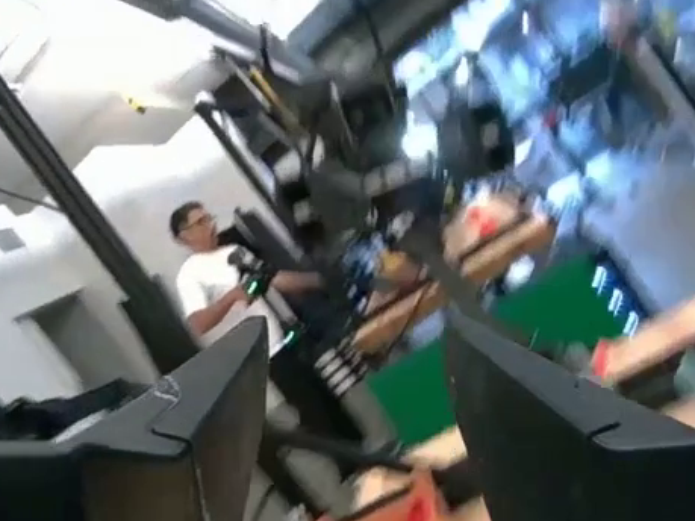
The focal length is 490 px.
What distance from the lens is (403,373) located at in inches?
68.69

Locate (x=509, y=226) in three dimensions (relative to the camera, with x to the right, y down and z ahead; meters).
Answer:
(0.581, -0.123, 1.805)

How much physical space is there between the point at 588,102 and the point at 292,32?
8.318ft

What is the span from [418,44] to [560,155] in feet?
5.355

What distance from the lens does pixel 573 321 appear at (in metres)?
1.578

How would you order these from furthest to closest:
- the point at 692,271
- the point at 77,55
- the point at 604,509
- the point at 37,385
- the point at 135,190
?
the point at 135,190 > the point at 37,385 > the point at 77,55 > the point at 692,271 > the point at 604,509

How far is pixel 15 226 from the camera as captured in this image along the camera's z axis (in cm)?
456.2

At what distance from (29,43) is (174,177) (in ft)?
7.137

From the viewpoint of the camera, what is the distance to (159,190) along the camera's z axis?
4.758 metres

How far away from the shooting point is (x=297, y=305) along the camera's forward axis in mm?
2188

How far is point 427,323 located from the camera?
179.6 cm

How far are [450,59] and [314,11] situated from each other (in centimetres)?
131.7

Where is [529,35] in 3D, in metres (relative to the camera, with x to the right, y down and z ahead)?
(1.546, -1.918, 4.248)

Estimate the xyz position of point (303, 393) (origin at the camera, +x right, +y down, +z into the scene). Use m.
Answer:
(-0.185, 0.550, 2.042)

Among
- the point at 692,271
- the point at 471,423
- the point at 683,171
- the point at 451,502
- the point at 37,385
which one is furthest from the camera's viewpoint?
the point at 37,385

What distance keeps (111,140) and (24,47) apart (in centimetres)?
194.7

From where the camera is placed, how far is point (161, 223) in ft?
15.477

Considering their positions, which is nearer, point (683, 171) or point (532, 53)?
point (683, 171)

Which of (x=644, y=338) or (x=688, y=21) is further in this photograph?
(x=688, y=21)

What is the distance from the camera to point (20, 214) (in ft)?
15.344

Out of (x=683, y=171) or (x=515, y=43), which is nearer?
(x=683, y=171)

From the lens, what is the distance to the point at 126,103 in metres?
4.084

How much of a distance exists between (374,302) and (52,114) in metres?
3.061
